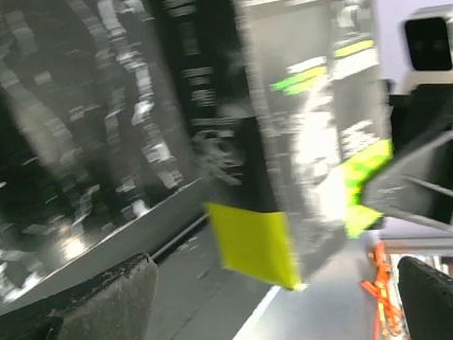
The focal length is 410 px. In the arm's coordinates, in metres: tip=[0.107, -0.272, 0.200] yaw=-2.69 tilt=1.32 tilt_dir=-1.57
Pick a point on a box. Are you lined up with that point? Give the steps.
Box: at (268, 38)
Spot straight below the gripper: (1, 272)
Offset right in the image ≈ -0.011 m, ignoring height (the point only appears right of the landing spot because of the viewpoint)
Offset up in the image ≈ 0.085 m
Image right, in the arm's axes = (cos(yaw), sin(yaw)) = (cos(-2.69), sin(-2.69)) = (-0.900, -0.436)
Image up, in the arm's axes = (-sin(yaw), cos(yaw)) = (0.436, -0.900)
Move = offset right × image right + offset up × image up = -0.011 × (-0.900, -0.436) + 0.085 × (0.436, -0.900) = (0.047, -0.072) m
Goal = tip + move = (0.107, -0.272) + (0.047, -0.072) = (0.154, -0.344) m
Distance to move = √(0.047² + (-0.072)²) = 0.086 m
Lined up (within 0.02 m)? 0.086 ≥ 0.02, so no
